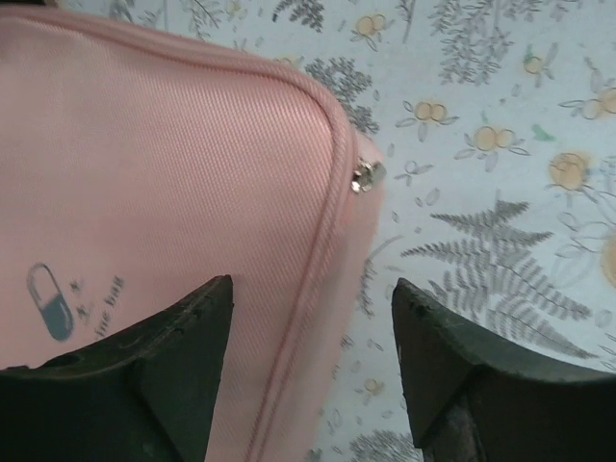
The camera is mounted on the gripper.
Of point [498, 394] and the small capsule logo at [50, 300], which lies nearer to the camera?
point [498, 394]
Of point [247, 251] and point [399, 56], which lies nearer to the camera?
point [247, 251]
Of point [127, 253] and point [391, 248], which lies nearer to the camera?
point [127, 253]
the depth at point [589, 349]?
20.8 centimeters
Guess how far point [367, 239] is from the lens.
24.3 centimeters
